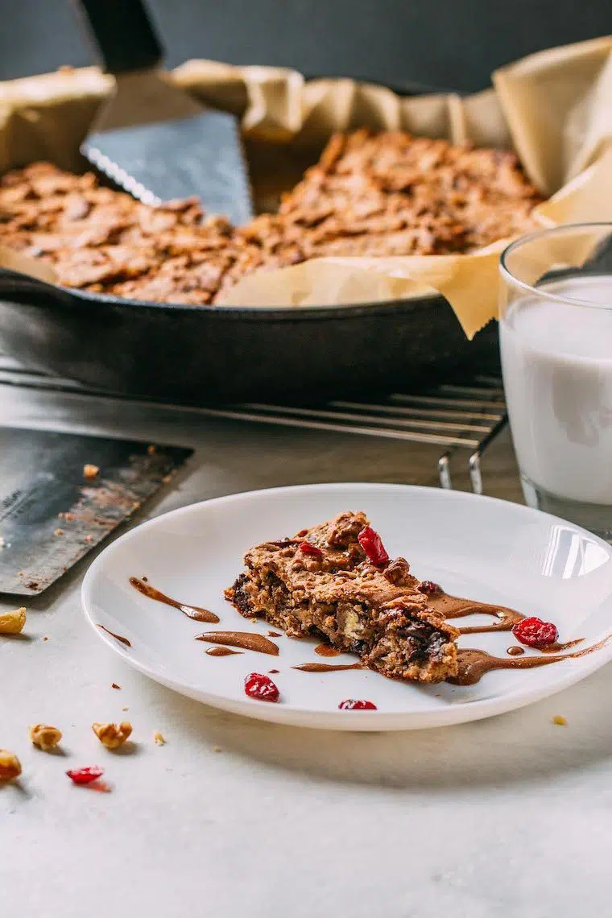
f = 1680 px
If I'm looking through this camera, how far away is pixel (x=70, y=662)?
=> 66.4 centimetres from the camera.
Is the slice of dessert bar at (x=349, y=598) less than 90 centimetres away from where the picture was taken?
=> yes
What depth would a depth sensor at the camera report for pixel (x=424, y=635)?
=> Roughly 61.6 centimetres from the viewpoint.
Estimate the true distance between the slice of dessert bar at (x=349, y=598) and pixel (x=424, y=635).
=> Just about 3.4 centimetres.
